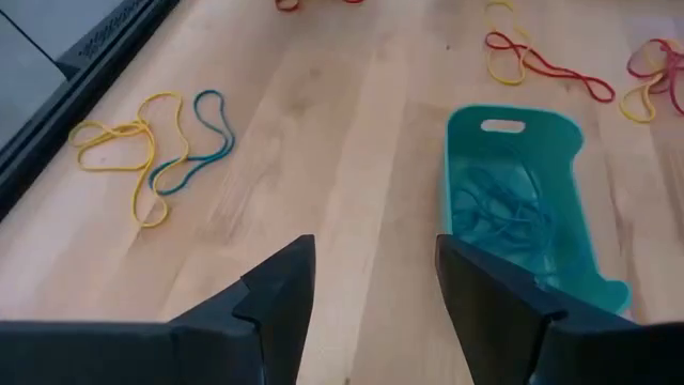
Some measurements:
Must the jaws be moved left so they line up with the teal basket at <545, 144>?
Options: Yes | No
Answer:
No
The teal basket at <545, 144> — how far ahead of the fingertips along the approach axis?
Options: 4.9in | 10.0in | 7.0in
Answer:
7.0in
